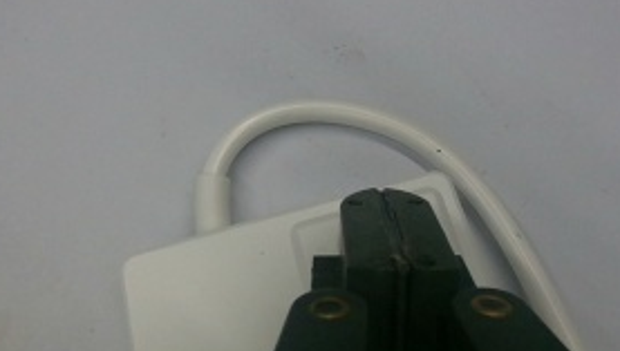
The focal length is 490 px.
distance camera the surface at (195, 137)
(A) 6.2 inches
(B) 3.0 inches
(A)
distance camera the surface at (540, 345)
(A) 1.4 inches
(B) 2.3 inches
(B)
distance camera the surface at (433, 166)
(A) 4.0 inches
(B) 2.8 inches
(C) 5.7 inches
(C)
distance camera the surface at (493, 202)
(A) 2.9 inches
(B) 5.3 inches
(B)
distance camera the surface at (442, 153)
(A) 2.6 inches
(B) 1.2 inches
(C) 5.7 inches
(C)
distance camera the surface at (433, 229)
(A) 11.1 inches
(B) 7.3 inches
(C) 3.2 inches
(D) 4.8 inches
(C)
